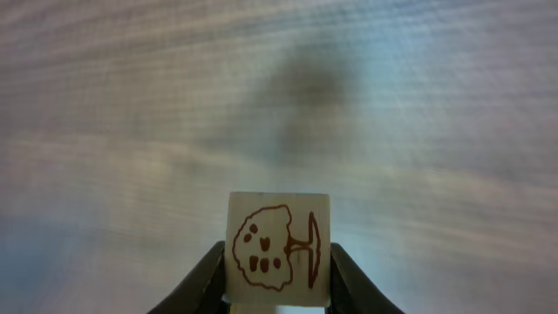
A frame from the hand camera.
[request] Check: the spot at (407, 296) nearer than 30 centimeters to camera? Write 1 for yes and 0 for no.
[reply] 1
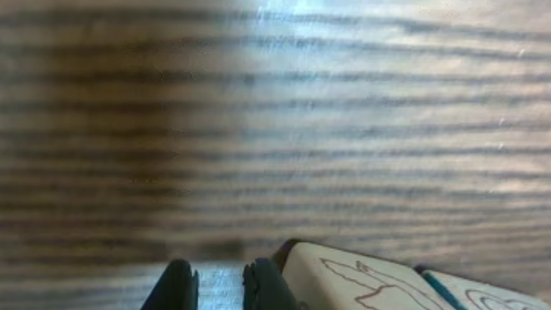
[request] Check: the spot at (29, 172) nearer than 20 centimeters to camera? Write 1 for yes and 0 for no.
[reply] 1
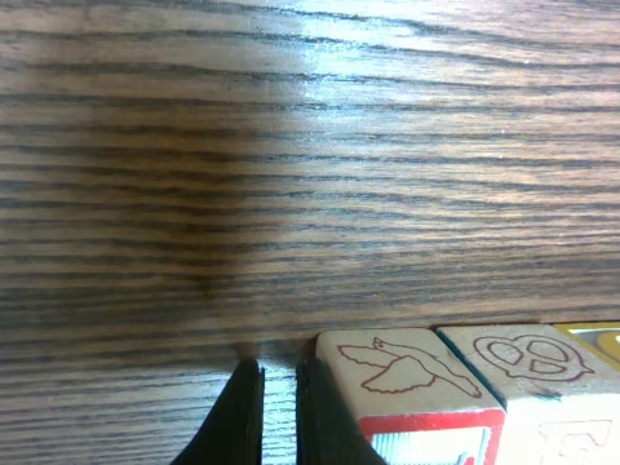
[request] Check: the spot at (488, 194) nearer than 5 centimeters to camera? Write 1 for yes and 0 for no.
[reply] 0
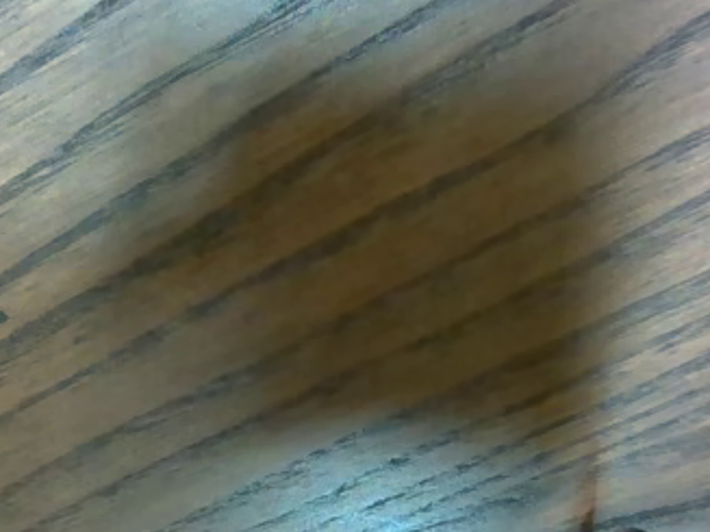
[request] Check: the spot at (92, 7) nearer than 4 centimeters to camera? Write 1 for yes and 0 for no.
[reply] 0
